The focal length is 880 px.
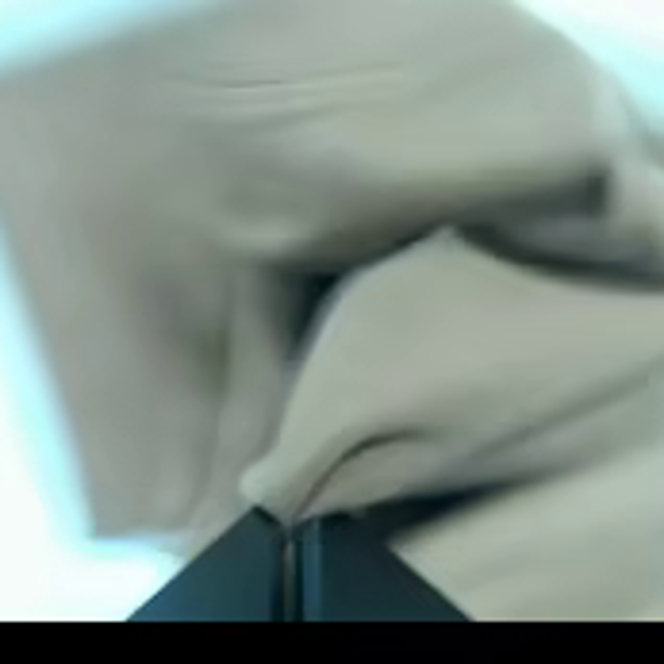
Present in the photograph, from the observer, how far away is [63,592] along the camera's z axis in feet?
1.184

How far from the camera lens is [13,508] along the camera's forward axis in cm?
36.4

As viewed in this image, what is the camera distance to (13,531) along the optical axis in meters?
0.365

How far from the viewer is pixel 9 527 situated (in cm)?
36.5

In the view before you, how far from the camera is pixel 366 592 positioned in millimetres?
141
